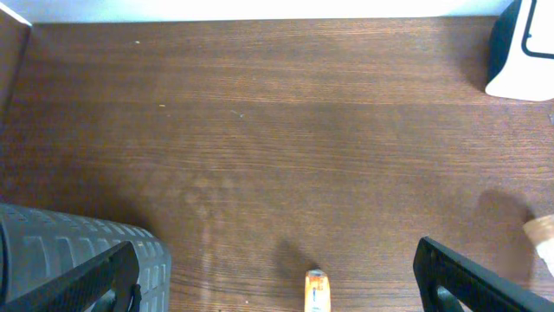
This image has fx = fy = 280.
the point at (69, 68) camera depth = 0.47 m
Euclidean distance the point at (354, 107) to the point at (69, 68) = 0.47 m
dist the point at (343, 100) to the point at (60, 87) = 0.46 m
estimated depth of the point at (354, 107) = 0.41 m
deeper object, the point at (488, 151) vs the point at (86, 52) = the point at (86, 52)
line length the point at (488, 151) to the point at (86, 52) = 0.64 m
the point at (343, 100) observed depth = 0.41 m
